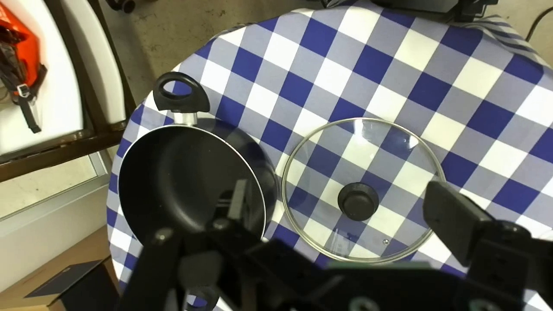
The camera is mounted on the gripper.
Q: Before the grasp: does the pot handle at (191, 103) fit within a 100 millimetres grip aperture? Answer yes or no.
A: Yes
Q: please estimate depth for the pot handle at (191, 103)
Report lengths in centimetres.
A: ~44.3 centimetres
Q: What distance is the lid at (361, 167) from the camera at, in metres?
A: ~0.496 metres
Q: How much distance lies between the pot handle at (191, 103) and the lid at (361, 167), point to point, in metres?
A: ~0.274 metres
